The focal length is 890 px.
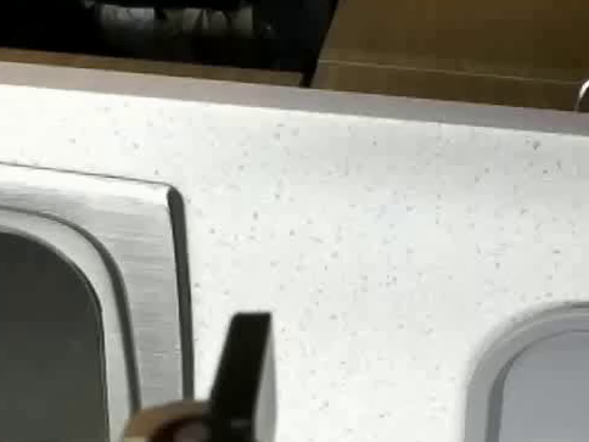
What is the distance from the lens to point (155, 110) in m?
0.425

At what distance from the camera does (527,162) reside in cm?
41.4

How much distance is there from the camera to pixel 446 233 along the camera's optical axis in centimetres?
43.4

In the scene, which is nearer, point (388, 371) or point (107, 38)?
point (388, 371)

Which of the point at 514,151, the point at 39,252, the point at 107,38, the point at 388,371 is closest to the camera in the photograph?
the point at 514,151

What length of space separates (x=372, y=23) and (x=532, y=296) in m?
0.343

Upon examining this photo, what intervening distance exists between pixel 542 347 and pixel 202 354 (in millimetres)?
180

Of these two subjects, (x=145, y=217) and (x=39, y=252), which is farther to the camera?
(x=39, y=252)

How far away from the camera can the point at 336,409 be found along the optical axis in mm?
487

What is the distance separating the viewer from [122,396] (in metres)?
0.499

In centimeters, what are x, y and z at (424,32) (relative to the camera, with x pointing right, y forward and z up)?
(10.3, 70.1, 14.9)

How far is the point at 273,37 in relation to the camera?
2.603 ft

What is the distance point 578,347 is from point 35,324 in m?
0.383

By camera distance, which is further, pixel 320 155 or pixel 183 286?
pixel 183 286

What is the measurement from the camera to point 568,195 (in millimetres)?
418

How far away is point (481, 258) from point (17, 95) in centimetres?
23.7

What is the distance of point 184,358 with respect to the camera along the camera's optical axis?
1.588 ft

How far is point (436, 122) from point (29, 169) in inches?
7.88

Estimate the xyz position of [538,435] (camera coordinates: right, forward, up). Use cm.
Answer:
(13.3, 47.5, -11.7)

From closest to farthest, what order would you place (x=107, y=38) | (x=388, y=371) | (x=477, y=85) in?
(x=388, y=371)
(x=477, y=85)
(x=107, y=38)

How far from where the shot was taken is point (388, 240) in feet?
1.443

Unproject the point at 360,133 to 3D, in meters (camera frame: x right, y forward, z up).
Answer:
(0.031, 0.417, 0.041)

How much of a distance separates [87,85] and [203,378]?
6.61 inches
